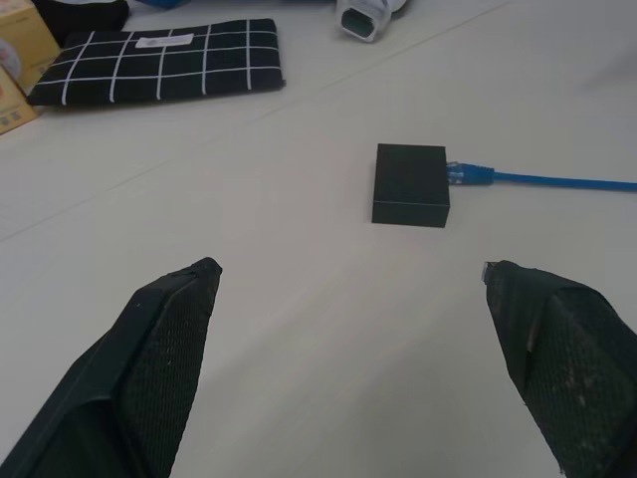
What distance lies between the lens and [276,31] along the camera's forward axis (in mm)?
392

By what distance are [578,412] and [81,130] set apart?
381mm

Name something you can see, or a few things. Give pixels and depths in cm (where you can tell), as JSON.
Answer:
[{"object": "cable", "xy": [542, 180]}, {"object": "box", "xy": [410, 184], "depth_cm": 23.1}]

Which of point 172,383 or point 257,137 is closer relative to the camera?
point 172,383

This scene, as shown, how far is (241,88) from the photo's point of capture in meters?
0.336

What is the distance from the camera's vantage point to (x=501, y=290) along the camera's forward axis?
9.1cm

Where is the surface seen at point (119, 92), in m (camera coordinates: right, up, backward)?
(-0.172, 0.129, -0.335)

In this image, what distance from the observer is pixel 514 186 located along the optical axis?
24.7cm

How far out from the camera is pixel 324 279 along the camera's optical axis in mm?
215

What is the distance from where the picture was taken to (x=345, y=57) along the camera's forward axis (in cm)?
37.0

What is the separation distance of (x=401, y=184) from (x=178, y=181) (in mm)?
155

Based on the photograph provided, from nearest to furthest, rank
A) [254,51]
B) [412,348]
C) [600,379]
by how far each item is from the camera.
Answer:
1. [600,379]
2. [412,348]
3. [254,51]

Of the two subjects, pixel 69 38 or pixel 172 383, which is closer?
pixel 172 383

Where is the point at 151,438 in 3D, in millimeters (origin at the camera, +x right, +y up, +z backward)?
(-27, -32, -64)

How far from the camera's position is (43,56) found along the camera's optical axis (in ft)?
1.245

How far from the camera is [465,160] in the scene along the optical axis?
0.870ft

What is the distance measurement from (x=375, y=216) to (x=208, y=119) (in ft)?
0.577

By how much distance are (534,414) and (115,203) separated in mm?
272
